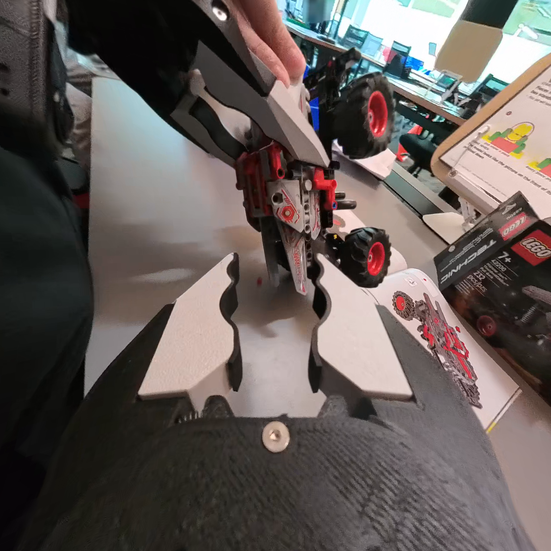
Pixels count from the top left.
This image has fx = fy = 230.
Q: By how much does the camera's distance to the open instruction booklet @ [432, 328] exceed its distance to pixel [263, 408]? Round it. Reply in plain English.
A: 10 cm, approximately.
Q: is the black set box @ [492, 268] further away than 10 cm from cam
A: Yes.
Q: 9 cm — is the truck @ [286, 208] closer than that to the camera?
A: No.
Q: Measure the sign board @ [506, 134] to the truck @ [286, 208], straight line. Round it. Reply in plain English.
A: Around 46 cm, point to point.
